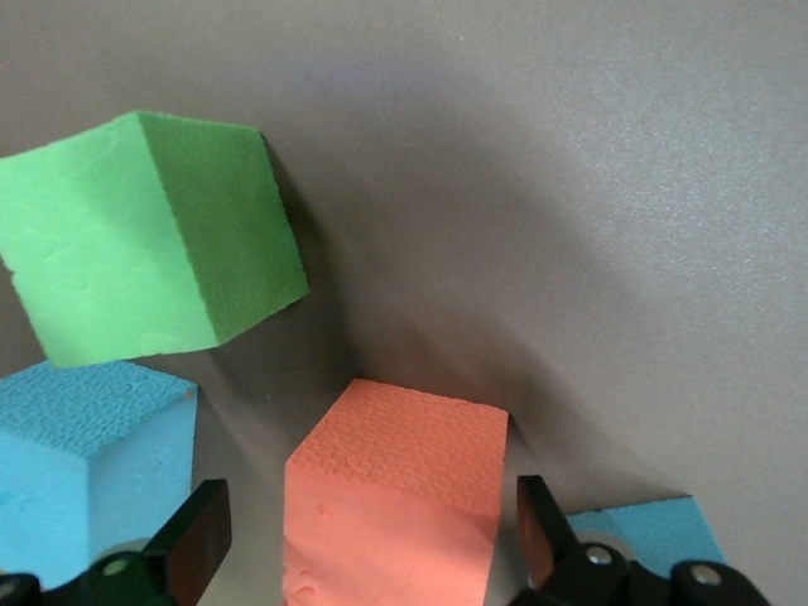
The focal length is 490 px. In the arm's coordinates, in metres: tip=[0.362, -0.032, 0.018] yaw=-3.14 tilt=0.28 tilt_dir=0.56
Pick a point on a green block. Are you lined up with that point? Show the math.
Green block: at (147, 240)
Spot straight below the gripper: (374, 482)
Gap right in the picture ≈ -0.047 m
Gap up in the picture ≈ 0.085 m
Picture right, in the arm's axes = (cos(yaw), sin(yaw)) = (cos(-3.14), sin(-3.14)) = (-1.000, -0.002)
Picture up, in the arm's axes = (-sin(yaw), cos(yaw)) = (0.002, -1.000)
Move = gap right * picture right + gap up * picture up = -0.047 * (-1.000, -0.002) + 0.085 * (0.002, -1.000) = (0.047, -0.085) m
Target = tip + move = (0.362, -0.032) + (0.047, -0.085) = (0.409, -0.117) m
Length of the move = sqrt(0.047^2 + (-0.085)^2) = 0.097 m
Lined up (within 0.02 m)? 0.097 >= 0.02, so no
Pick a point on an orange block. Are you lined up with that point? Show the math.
Orange block: at (392, 511)
Spot straight below the gripper: (374, 482)
Gap right in the picture ≈ 0.015 m
Gap up in the picture ≈ 0.017 m, ignoring height (the point only appears below the landing spot because of the viewpoint)
Picture right, in the arm's axes = (cos(yaw), sin(yaw)) = (cos(-3.14), sin(-3.14)) = (-1.000, -0.002)
Picture up, in the arm's axes = (-sin(yaw), cos(yaw)) = (0.002, -1.000)
Move = gap right * picture right + gap up * picture up = 0.015 * (-1.000, -0.002) + 0.017 * (0.002, -1.000) = (-0.015, -0.017) m
Target = tip + move = (0.362, -0.032) + (-0.015, -0.017) = (0.347, -0.049) m
Length of the move = sqrt((-0.015)^2 + (-0.017)^2) = 0.023 m
Lined up (within 0.02 m)? 0.023 >= 0.02, so no
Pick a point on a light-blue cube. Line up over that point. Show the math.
Light-blue cube: at (96, 438)
Spot straight below the gripper: (374, 482)
Gap right in the picture ≈ -0.087 m
Gap up in the picture ≈ 0.018 m
Picture right, in the arm's axes = (cos(yaw), sin(yaw)) = (cos(-3.14), sin(-3.14)) = (-1.000, -0.002)
Picture up, in the arm's axes = (-sin(yaw), cos(yaw)) = (0.002, -1.000)
Move = gap right * picture right + gap up * picture up = -0.087 * (-1.000, -0.002) + 0.018 * (0.002, -1.000) = (0.087, -0.018) m
Target = tip + move = (0.362, -0.032) + (0.087, -0.018) = (0.449, -0.050) m
Length of the move = sqrt(0.087^2 + (-0.018)^2) = 0.089 m
Lined up before moving (within 0.02 m)? 0.089 >= 0.02, so no
